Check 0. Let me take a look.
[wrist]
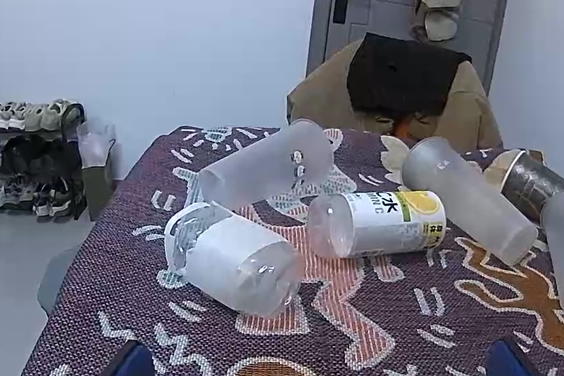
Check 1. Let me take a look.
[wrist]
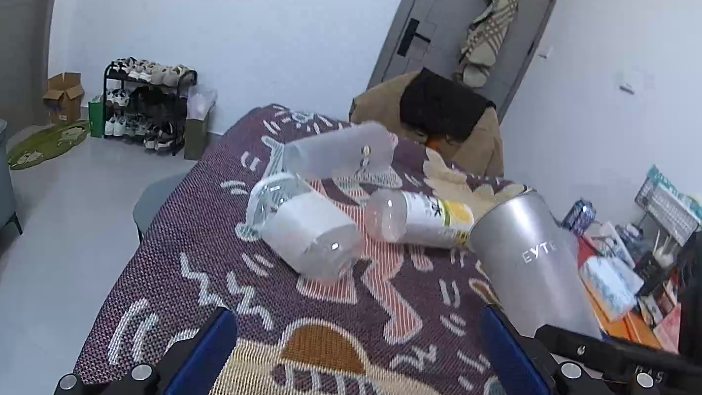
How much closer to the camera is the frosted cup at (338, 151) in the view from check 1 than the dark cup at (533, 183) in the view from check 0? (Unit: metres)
0.105 m

